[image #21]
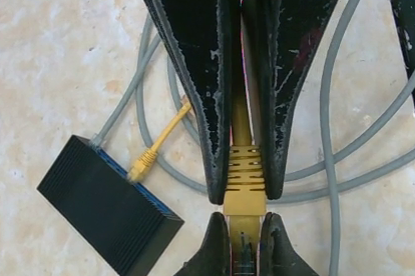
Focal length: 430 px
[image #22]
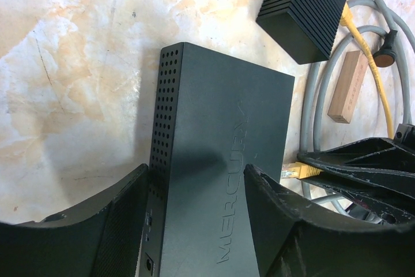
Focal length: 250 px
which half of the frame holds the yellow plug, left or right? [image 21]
left

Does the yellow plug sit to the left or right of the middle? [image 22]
right

